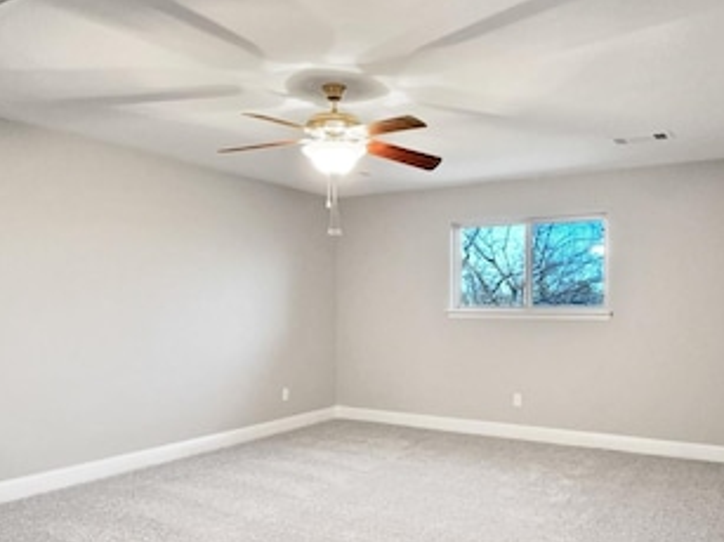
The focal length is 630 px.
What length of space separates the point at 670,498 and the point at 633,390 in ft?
4.66

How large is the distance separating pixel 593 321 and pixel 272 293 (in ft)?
9.71

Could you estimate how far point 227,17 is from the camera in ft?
8.69

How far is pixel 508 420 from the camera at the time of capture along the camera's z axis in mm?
5723

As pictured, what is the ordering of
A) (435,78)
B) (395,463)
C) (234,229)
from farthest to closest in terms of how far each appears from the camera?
(234,229) > (395,463) > (435,78)

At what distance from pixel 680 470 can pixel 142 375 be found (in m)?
4.11

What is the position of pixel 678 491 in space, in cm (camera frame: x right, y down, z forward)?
(210, 146, 393)

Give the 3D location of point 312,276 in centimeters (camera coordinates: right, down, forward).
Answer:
(-48, 9, 659)

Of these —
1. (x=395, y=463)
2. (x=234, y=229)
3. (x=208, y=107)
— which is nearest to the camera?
(x=208, y=107)

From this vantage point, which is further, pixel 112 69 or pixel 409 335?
pixel 409 335

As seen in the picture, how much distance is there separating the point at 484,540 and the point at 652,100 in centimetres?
256

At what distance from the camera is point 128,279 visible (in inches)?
192

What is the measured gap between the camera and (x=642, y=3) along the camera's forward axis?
2.39 m

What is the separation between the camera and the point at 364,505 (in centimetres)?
379

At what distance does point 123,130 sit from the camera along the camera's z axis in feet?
14.6

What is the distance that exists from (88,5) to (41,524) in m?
2.72

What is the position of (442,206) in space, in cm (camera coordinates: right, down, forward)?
(81, -61, 624)

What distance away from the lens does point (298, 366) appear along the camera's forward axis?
250 inches

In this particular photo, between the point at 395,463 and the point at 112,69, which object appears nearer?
the point at 112,69

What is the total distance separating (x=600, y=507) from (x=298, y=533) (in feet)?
5.95

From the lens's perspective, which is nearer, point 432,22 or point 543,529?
point 432,22

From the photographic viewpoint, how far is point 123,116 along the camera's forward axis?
410 centimetres

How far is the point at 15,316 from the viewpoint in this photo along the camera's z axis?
4.21 metres
